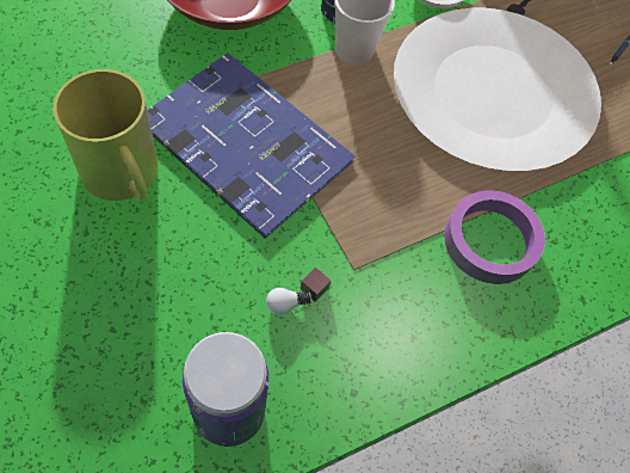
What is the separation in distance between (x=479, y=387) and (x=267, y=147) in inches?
13.22

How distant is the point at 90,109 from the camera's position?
2.221 ft

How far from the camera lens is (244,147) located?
72.9cm

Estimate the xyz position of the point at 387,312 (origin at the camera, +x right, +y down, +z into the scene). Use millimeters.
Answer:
(72, 77, 668)

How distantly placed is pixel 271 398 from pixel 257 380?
134 millimetres

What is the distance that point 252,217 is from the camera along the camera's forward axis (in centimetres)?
68.9

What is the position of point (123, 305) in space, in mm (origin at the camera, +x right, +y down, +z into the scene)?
(-192, 69, 643)

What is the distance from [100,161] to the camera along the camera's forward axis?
0.630 m

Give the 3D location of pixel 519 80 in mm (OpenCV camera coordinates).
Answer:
(249, -190, 819)

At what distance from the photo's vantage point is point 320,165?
728 mm

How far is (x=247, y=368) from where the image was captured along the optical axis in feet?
1.618

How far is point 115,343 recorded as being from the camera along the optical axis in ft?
2.049

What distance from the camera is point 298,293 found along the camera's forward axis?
0.650 meters

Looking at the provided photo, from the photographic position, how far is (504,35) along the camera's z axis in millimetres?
844
